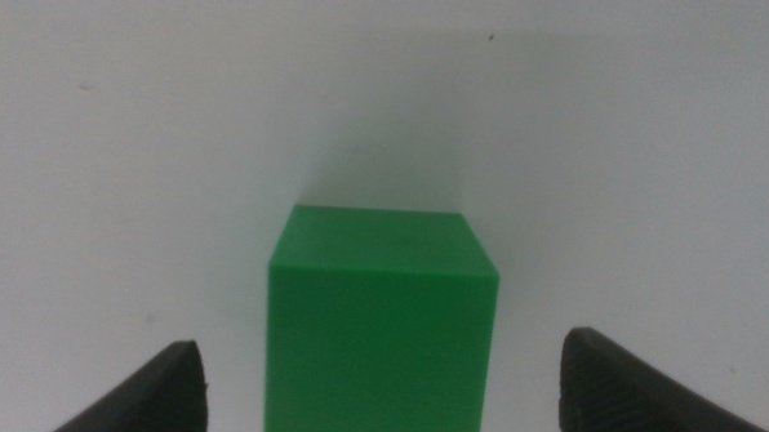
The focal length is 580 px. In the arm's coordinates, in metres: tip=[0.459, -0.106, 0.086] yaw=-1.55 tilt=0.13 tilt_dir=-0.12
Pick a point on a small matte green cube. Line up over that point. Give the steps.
Small matte green cube: at (385, 275)
Spot straight below the gripper: (390, 350)
Error right in the picture: about -0.001 m
Error up in the picture: about 0.017 m
Picture right, in the arm's axes = (cos(yaw), sin(yaw)) = (cos(-1.55), sin(-1.55)) = (0.021, -1.000)
Picture up, in the arm's axes = (-sin(yaw), cos(yaw)) = (1.000, 0.021)
Move = error right * picture right + error up * picture up = -0.001 * (0.021, -1.000) + 0.017 * (1.000, 0.021) = (0.017, 0.001) m
Target = tip + move = (0.459, -0.106) + (0.017, 0.001) = (0.476, -0.105) m
Length of the move = sqrt(0.017^2 + 0.001^2) = 0.017 m
Already lined up (within 0.02 m)? 0.017 < 0.02, so yes
